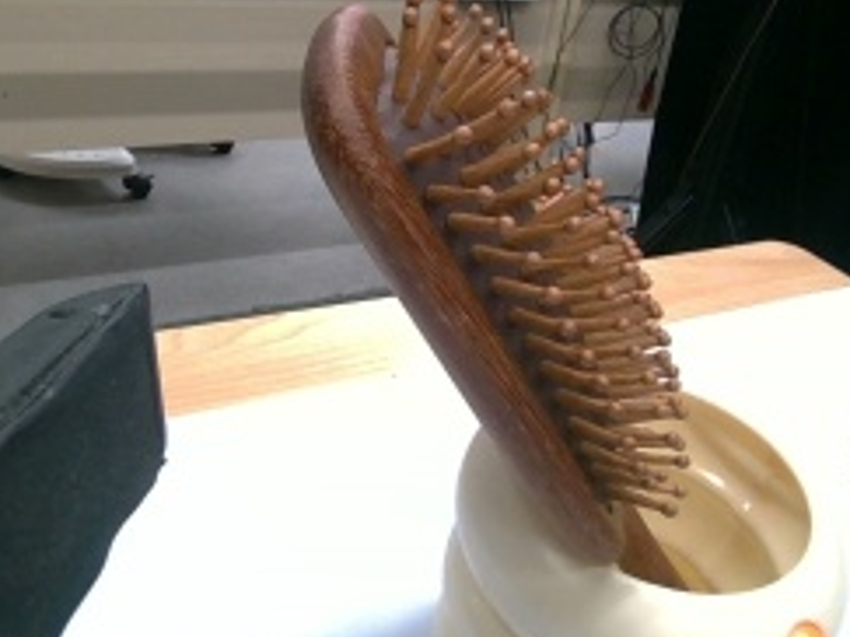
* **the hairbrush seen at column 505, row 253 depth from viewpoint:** 13 cm
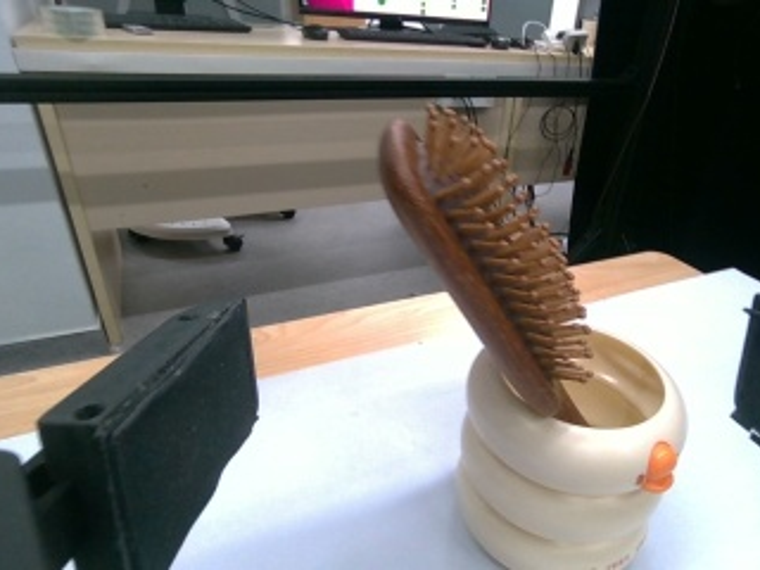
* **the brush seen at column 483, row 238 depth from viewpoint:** 17 cm
